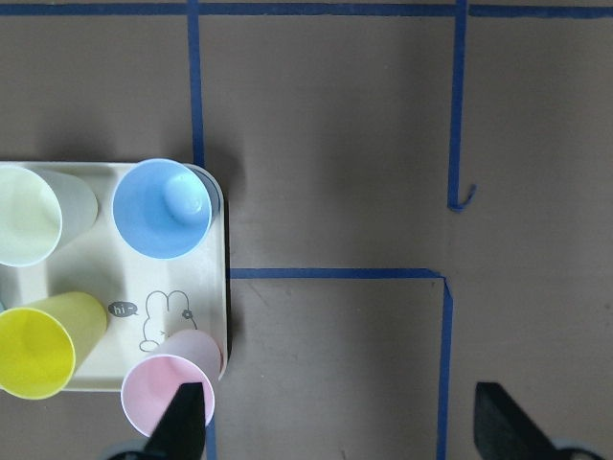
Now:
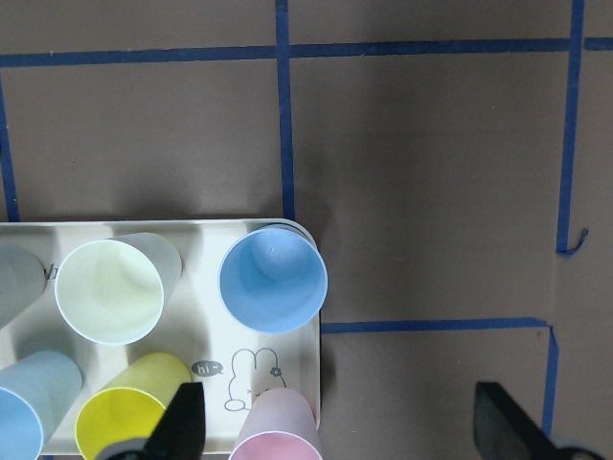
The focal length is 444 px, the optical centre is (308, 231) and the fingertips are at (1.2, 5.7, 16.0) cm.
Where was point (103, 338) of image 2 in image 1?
[8, 261]
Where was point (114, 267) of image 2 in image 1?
[34, 204]
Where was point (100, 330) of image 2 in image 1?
[6, 254]
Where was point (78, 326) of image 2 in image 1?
out of view
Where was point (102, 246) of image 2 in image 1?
[18, 179]
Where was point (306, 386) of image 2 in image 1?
[216, 329]
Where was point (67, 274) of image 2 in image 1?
out of view
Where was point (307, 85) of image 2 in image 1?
[215, 41]
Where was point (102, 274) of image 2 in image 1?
[20, 209]
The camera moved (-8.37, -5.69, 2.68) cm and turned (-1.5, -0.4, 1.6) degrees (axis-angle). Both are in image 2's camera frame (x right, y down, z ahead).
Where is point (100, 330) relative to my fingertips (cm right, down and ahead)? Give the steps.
Same point in image 1: (6, 254)
Lens distortion: small
With the camera's turn undone = (6, 254) rotated by (1.5, 0.4, -1.6) degrees = (11, 251)
Parallax in x = 11 - 100 = -89 px
Pixels from centre = 11 - 308 = -297 px
Depth = (focal length * move right - pixels from centre * move ahead) / parallax = (444 * (-8.37) - (-297) * 2.68) / (-89) = (-3716.28 - (-795.96)) / (-89) = -2920.32 / (-89) = 32.8 cm
Right of the camera = (x - centre x) * depth / focal length = (100 - 308) * 32.8 / 444 = -15.4 cm
Down from the camera = (y - centre y) * depth / focal length = (330 - 231) * 32.8 / 444 = 7.3 cm
From the fingertips = (right, down, depth) - fingertips = (-15.4, 7.3, 32.8) - (1.2, 5.7, 16.0) = (-16.6, 1.6, 16.8) cm
Is that point where the fingertips would close? no
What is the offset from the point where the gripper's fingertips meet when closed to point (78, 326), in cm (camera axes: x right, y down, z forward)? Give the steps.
Same point in image 1: out of view, so can't triangulate
Depth: about 30.8 cm
Right of the camera = (x - centre x) * depth / focal length = (78 - 308) * 30.8 / 444 = -16.0 cm
Down from the camera = (y - centre y) * depth / focal length = (326 - 231) * 30.8 / 444 = 6.6 cm
From the fingertips = (right, down, depth) - fingertips = (-16.0, 6.6, 30.8) - (1.2, 5.7, 16.0) = (-17.2, 0.9, 14.8) cm
Is that point where the fingertips would close? no
